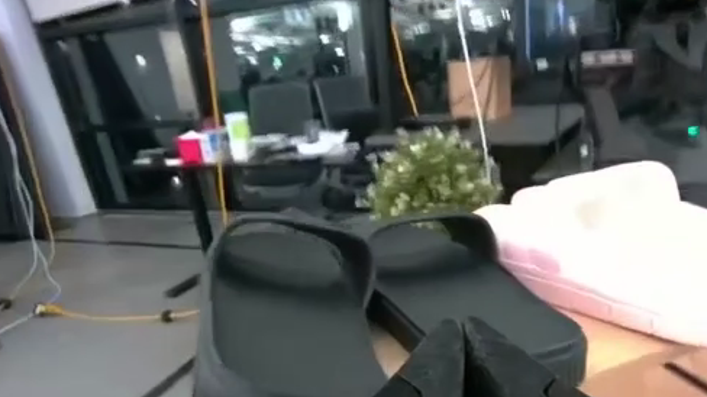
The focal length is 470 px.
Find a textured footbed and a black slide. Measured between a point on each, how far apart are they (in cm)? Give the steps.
Textured footbed: at (291, 335), depth ≈ 20.9 cm
Black slide: at (289, 371), depth ≈ 17.3 cm
Offset across the image ≈ 1.1 cm
Depth offset = 20.9 - 17.3 = 3.6 cm
Straight-line distance = √(offset across the image² + depth offset²) = √(1.1² + 3.6²) = 3.8 cm
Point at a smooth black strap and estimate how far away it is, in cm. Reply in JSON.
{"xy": [357, 262], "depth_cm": 29.1}
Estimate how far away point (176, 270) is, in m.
3.194
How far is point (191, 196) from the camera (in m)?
2.980
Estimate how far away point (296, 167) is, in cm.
224.8
